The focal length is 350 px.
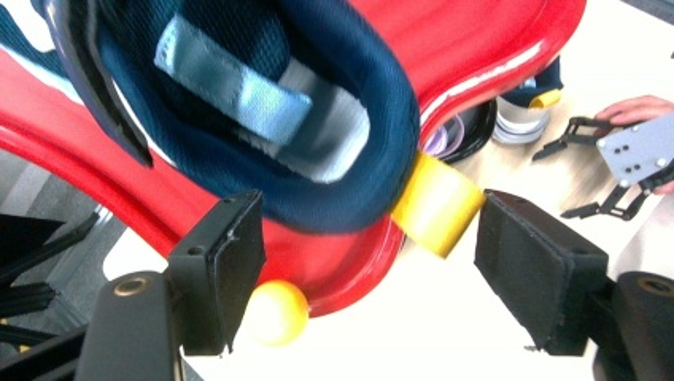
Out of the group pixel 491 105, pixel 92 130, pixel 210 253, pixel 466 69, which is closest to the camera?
pixel 210 253

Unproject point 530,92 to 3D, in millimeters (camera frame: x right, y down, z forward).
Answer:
(217, -111, 387)

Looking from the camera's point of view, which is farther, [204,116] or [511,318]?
[511,318]

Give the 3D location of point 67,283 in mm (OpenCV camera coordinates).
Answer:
(-1030, 354, 1305)

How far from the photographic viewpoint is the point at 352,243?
7.66 inches

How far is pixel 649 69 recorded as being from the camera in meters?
0.451

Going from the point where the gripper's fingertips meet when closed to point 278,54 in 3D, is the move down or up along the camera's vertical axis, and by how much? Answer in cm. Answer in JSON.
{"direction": "up", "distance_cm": 6.0}

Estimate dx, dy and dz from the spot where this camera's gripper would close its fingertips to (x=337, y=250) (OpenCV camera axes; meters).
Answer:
(-0.009, 0.026, 0.082)

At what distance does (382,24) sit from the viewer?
19.3 cm

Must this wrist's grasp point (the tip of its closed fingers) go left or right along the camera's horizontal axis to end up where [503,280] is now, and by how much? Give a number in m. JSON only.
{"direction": "right", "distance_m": 0.033}

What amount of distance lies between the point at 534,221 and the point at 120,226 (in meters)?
1.498

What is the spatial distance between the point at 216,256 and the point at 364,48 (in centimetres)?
7.5

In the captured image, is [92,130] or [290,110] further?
[92,130]

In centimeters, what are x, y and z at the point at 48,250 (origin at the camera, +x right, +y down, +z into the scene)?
(-97.9, 20.1, 115.8)

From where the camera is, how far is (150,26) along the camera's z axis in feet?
0.380

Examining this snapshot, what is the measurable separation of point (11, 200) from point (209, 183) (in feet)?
5.697

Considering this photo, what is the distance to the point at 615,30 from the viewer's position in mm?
464

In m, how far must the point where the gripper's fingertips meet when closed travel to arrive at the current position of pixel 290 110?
0.048

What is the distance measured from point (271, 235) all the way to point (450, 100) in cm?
12.4

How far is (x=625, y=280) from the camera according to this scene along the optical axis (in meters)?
0.063

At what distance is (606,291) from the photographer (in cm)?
6.7

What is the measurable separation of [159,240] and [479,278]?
41.6 cm

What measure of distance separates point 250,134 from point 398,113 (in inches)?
2.84

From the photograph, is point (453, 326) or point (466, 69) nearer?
point (466, 69)

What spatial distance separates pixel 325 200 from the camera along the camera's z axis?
0.099 m

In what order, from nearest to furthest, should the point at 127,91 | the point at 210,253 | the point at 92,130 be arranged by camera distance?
1. the point at 210,253
2. the point at 127,91
3. the point at 92,130

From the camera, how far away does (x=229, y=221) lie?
0.078m
